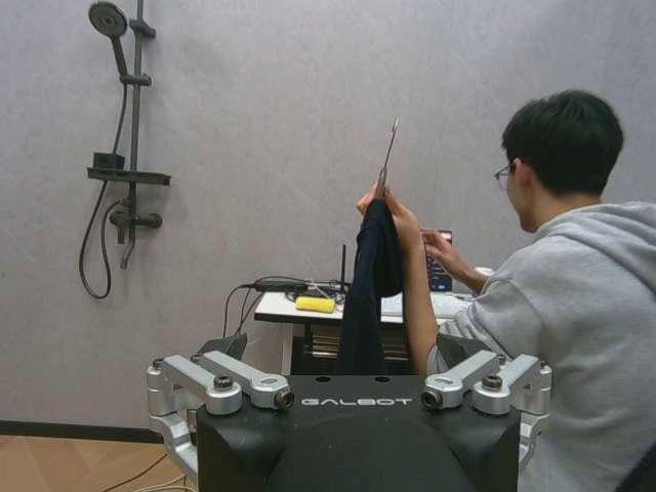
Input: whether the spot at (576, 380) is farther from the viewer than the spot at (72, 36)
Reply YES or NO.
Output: NO
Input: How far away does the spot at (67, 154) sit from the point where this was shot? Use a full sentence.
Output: From the lens, the spot at (67, 154) is about 1.57 m away.
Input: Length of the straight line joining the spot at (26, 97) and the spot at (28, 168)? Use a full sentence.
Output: distance from the spot at (26, 97) to the spot at (28, 168) is roughly 0.27 m
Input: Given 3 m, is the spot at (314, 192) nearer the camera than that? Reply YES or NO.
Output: YES
